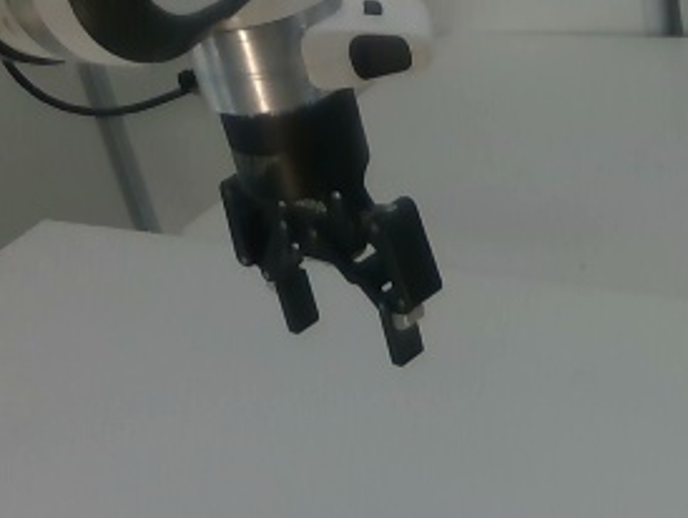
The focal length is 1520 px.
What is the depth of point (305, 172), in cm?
82.7
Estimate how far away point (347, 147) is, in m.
0.837
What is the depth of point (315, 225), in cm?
85.8
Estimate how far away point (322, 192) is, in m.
0.836
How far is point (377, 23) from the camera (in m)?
0.797
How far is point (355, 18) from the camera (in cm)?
79.7
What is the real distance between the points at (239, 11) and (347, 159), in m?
0.105
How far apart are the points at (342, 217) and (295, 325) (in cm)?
12.0
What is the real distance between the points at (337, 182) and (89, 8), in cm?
18.9
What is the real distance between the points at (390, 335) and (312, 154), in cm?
11.8
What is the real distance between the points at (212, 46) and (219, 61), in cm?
0.9
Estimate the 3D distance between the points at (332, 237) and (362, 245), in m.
0.021
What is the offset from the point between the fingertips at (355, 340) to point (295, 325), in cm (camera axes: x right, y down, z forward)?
-4.0, -1.0, 1.8
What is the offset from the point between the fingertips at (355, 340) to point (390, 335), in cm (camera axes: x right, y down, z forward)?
2.6, -0.2, -4.7
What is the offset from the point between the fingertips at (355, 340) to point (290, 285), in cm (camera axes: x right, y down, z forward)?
-4.1, -3.4, 0.8
